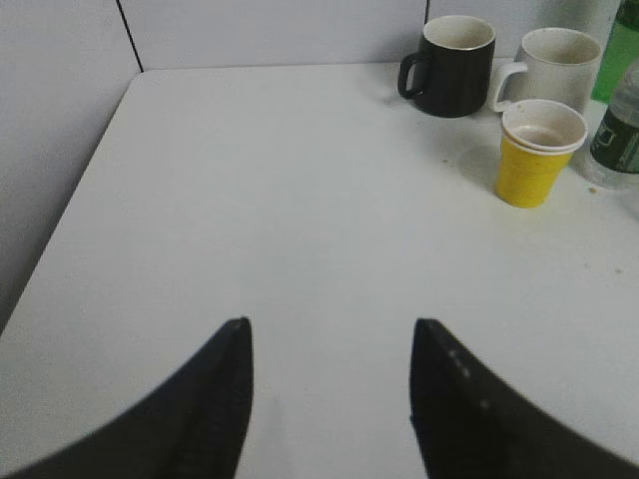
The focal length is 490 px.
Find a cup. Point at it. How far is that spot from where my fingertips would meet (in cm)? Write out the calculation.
Where the fingertips would meet: pixel (330, 367), depth: about 12.0 cm
Cup: pixel (536, 152), depth: about 42.6 cm
Ahead = object depth - fingertip depth = 42.6 - 12.0 = 30.6 cm
Right of the fingertips: about 18.4 cm
Down from the fingertips: about -9.6 cm
Total distance = sqrt(ahead^2 + right^2 + down^2) = sqrt(30.6^2 + 18.4^2 + (-9.6)^2) = 37.0 cm
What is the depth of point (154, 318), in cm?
40.8
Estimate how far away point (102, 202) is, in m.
0.508
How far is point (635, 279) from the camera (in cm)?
41.9
